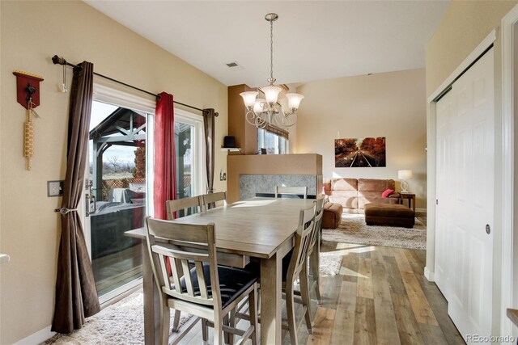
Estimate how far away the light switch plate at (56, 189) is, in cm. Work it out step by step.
Endpoints: (47, 188), (63, 188)
Actual span ≈ 13.2 cm
Span in pixels = 63 − 47 = 16 px
Focal length ≈ 250 px
Distance from the camera = focal length × actual span / span in pixels = 250 × 13.2 / 16 = 206.2 cm
